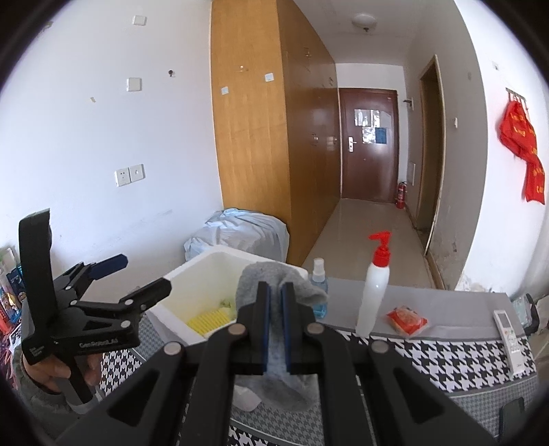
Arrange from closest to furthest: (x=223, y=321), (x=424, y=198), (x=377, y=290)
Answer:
1. (x=377, y=290)
2. (x=223, y=321)
3. (x=424, y=198)

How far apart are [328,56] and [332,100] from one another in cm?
74.0

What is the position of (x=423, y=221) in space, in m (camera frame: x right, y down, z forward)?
(1.929, -0.154, 2.238)

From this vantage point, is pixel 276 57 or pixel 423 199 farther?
pixel 423 199

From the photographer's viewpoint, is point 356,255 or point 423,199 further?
point 423,199

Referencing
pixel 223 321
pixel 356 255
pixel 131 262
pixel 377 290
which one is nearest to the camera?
pixel 377 290

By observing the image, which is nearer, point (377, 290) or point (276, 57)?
point (377, 290)

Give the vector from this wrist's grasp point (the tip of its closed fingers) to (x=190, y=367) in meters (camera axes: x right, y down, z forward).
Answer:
(-0.033, 0.014, -0.066)

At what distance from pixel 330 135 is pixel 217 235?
2001 mm

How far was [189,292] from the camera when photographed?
30.5 centimetres

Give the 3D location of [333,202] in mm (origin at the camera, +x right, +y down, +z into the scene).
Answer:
(866, -464, 3009)

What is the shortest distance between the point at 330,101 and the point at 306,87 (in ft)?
3.80

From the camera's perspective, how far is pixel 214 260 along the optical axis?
34.3cm

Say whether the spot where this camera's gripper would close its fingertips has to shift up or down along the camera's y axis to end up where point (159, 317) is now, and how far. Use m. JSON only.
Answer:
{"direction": "down", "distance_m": 0.060}

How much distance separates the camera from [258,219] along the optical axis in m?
1.47

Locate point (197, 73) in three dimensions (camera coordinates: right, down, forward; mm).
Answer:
(-556, -1151, 1110)

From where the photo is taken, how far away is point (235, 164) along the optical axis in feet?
4.86

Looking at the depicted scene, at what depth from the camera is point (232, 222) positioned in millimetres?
1486

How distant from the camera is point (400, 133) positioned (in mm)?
2773

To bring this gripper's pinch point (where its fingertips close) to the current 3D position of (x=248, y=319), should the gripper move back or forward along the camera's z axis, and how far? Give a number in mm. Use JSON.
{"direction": "back", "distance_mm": 38}

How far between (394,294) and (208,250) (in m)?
0.41

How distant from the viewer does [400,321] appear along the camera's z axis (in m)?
0.33

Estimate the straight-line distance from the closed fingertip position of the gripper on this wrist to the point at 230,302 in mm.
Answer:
270

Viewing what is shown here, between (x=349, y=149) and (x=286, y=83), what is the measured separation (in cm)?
254.5

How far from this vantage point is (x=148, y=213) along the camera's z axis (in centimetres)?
105.9

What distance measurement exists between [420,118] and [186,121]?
265.7 cm

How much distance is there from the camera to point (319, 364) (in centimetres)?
6.5
